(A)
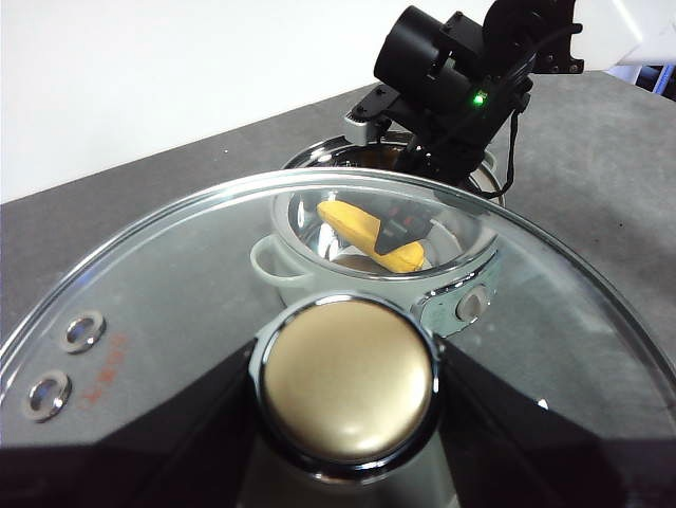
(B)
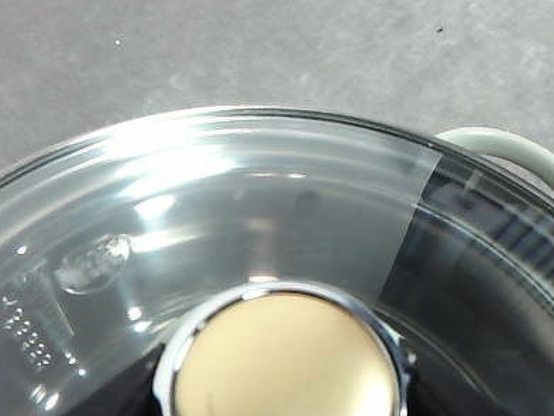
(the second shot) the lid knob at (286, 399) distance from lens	105 millimeters
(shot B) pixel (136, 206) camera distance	210 millimeters
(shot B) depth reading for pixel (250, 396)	105 millimeters
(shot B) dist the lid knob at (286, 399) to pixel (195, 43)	376 millimeters
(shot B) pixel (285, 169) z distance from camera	220 millimeters
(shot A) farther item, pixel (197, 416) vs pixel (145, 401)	pixel (145, 401)
